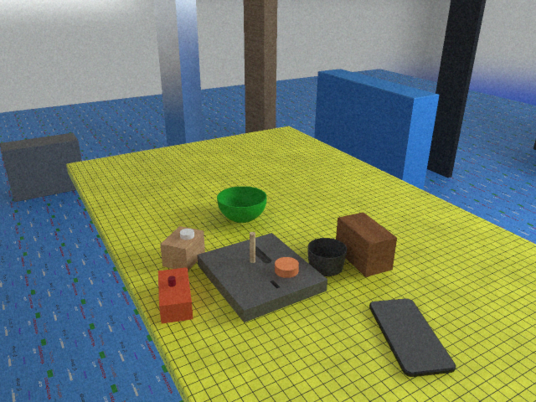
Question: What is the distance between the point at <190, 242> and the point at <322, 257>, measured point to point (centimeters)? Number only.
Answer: 23.3

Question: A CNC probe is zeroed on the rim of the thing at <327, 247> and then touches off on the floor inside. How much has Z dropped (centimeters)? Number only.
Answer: 3.7

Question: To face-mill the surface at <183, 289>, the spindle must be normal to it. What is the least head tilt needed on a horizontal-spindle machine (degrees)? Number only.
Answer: 90

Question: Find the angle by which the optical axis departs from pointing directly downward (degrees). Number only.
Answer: 64

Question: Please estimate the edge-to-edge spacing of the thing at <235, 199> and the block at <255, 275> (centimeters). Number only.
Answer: 7.5

